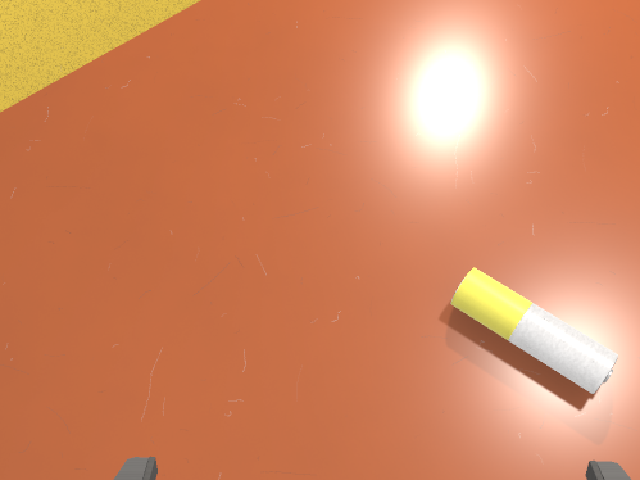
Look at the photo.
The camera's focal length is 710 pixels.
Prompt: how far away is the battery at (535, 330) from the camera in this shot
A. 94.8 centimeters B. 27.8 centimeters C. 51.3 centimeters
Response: B. 27.8 centimeters

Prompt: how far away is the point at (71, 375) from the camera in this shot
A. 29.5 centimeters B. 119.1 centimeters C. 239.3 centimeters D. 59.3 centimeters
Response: A. 29.5 centimeters

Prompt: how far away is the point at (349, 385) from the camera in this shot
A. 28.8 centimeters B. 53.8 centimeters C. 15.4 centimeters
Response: A. 28.8 centimeters

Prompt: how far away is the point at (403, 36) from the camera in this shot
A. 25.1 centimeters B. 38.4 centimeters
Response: B. 38.4 centimeters

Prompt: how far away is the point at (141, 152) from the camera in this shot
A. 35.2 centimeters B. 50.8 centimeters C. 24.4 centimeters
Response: A. 35.2 centimeters

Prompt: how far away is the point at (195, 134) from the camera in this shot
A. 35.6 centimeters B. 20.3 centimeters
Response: A. 35.6 centimeters

